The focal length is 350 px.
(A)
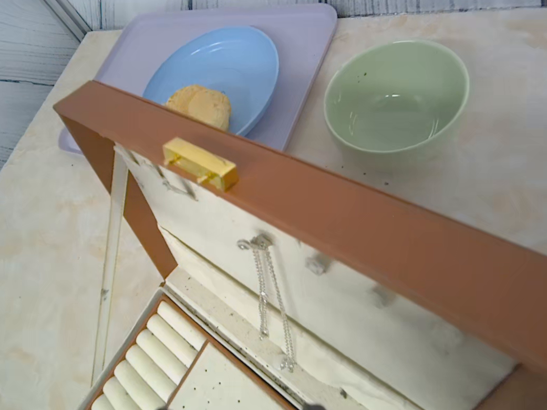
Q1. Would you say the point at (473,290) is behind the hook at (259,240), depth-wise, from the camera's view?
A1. nope

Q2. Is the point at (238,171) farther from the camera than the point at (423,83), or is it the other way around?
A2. the point at (423,83)

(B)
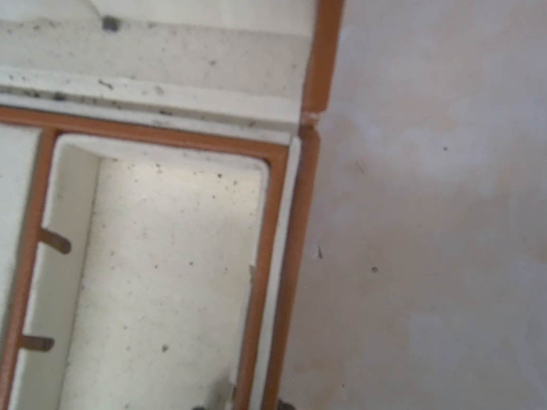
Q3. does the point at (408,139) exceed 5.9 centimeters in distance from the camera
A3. yep

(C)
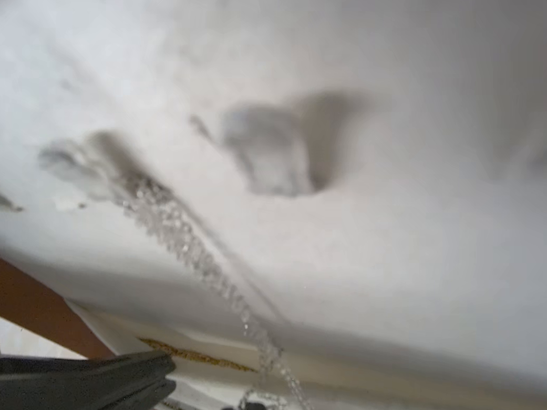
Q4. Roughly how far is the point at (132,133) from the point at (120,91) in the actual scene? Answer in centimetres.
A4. about 0.5 centimeters

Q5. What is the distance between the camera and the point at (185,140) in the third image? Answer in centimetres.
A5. about 4.4 centimeters

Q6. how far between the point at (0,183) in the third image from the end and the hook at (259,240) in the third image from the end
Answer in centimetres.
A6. about 57.2 centimeters

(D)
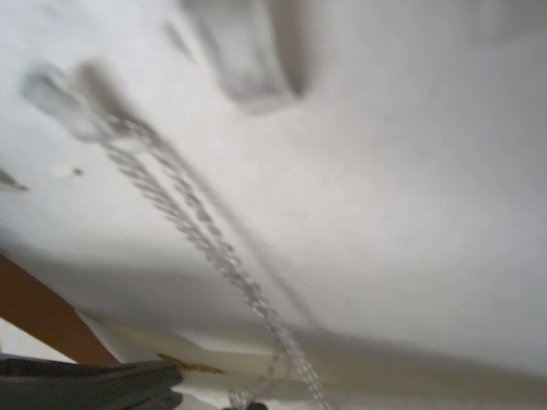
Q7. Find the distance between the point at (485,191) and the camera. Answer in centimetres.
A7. about 4.4 centimeters

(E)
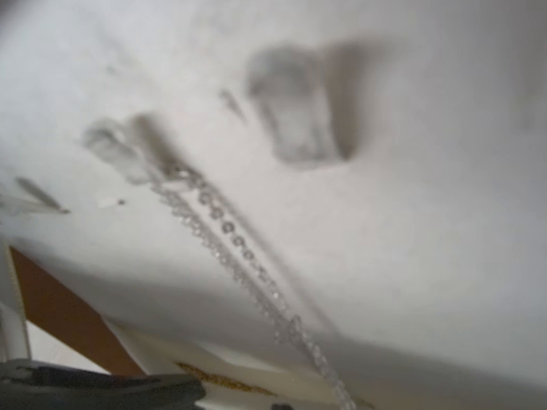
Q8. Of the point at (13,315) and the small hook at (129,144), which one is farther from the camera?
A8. the point at (13,315)

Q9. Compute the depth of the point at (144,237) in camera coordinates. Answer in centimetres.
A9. about 7.8 centimeters

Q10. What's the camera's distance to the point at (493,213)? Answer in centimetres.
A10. about 4.5 centimeters

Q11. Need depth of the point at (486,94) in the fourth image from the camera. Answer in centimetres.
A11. about 3.9 centimeters

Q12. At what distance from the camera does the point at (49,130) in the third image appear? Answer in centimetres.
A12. about 4.7 centimeters

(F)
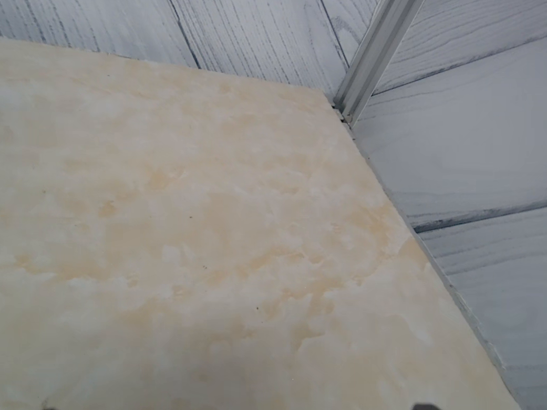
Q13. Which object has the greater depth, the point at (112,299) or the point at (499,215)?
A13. the point at (499,215)

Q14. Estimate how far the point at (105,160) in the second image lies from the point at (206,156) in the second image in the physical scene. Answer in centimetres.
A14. about 3.6 centimeters

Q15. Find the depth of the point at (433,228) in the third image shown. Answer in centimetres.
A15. about 5.0 centimeters

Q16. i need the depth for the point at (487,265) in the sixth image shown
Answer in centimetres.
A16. about 33.0 centimeters

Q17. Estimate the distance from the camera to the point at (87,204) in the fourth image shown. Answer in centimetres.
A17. about 6.7 centimeters

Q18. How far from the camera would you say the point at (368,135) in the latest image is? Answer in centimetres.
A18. about 45.6 centimeters

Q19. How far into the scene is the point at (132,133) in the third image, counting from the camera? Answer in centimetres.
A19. about 4.4 centimeters

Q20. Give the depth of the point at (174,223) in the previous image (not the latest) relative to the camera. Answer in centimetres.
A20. about 6.9 centimeters

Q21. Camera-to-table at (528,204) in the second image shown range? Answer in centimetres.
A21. about 13.4 centimeters

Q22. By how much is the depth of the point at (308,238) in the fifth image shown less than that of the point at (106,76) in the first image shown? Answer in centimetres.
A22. 48.9 centimeters

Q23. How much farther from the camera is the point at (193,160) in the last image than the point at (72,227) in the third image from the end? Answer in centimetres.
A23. 20.9 centimeters

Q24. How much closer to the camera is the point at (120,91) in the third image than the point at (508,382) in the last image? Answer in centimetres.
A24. 23.2 centimeters

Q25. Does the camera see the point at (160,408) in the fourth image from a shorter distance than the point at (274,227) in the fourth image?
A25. nope

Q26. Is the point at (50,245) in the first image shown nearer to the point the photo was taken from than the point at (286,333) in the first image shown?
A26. nope

